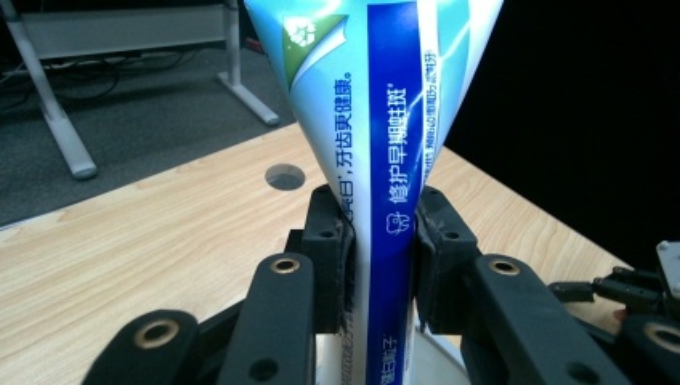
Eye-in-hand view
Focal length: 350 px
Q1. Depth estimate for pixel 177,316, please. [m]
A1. It's about 0.061 m away.

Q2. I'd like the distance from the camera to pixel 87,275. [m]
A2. It's 0.300 m away.

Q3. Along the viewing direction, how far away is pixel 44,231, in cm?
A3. Maybe 32.0 cm.

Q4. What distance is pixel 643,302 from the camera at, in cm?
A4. Maybe 30.9 cm.

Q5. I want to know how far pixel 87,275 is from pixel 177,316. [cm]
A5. My estimate is 31.0 cm.

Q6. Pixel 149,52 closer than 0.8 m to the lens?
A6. no

